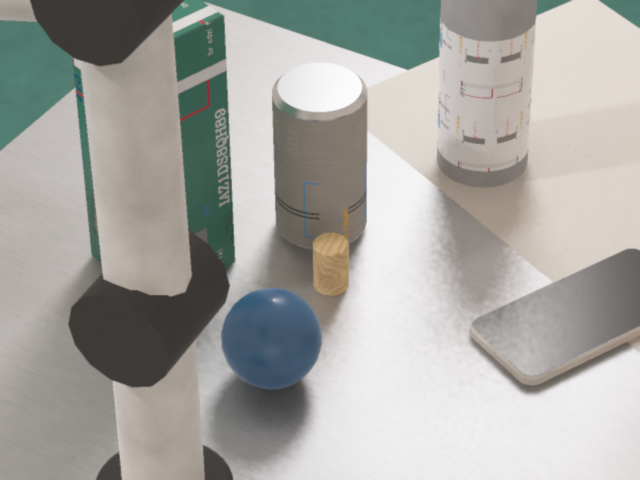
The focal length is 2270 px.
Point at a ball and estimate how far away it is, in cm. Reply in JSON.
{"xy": [271, 338], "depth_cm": 146.2}
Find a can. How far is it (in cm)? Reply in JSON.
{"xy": [320, 153], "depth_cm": 155.8}
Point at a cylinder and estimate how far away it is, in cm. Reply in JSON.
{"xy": [331, 264], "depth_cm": 156.0}
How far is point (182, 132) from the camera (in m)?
1.503
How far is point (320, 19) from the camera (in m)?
3.444
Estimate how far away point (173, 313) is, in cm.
126.7
